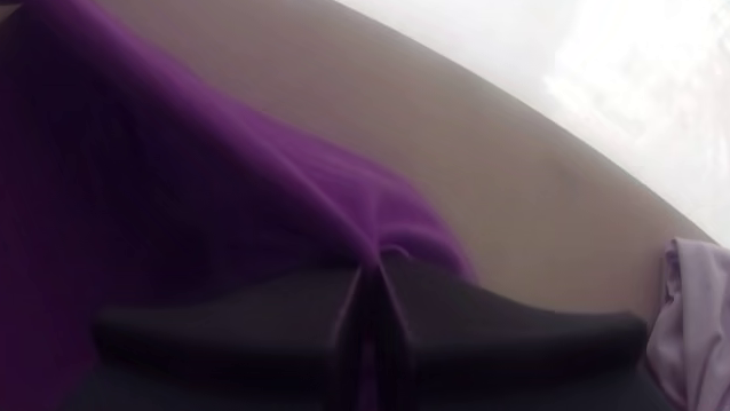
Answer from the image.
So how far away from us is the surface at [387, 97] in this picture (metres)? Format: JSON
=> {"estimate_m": 0.276}
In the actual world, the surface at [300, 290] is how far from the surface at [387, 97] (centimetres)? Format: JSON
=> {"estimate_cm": 23.0}
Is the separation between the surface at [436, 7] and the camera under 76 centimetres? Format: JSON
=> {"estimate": true}
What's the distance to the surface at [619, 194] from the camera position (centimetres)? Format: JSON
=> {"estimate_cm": 26.1}
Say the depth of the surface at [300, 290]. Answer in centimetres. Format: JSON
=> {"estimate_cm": 6.8}
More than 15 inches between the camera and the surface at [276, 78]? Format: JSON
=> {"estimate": false}
